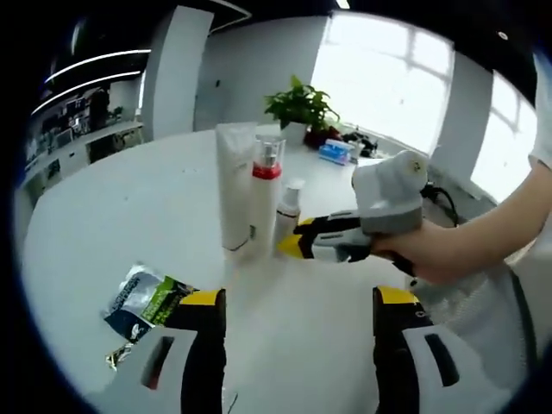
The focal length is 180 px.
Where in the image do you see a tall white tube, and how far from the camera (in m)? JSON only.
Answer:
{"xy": [234, 185], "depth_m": 0.180}

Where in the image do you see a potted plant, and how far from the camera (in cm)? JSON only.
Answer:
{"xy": [300, 108], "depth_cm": 78.2}

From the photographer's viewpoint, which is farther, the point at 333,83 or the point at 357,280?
the point at 333,83

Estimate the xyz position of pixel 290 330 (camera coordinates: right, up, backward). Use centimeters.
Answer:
(-0.5, -13.6, -18.0)

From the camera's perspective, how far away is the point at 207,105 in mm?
2548

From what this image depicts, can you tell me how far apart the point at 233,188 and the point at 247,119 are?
279.2cm

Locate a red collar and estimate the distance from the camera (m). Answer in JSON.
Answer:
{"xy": [266, 172], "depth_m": 0.220}

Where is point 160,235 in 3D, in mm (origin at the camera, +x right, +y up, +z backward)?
(-230, -38, -251)

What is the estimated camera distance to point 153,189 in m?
0.355

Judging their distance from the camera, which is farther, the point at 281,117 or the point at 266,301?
the point at 281,117

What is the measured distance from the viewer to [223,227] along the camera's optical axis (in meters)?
0.206

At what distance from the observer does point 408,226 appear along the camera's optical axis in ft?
0.480

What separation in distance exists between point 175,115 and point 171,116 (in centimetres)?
7.6

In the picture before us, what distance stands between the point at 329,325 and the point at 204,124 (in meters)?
3.512

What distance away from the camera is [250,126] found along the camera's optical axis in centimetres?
17.0

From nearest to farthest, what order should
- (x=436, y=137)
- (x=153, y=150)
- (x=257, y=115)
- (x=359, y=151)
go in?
(x=153, y=150) → (x=359, y=151) → (x=436, y=137) → (x=257, y=115)

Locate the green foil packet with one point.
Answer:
(142, 297)

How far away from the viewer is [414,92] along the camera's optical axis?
4.678 feet

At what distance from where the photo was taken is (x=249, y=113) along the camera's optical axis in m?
2.430

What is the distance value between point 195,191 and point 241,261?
241mm

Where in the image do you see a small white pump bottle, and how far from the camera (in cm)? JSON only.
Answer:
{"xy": [288, 216], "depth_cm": 23.0}

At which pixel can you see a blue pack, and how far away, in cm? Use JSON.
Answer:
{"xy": [335, 153], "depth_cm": 76.8}

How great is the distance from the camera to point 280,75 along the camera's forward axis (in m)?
1.988
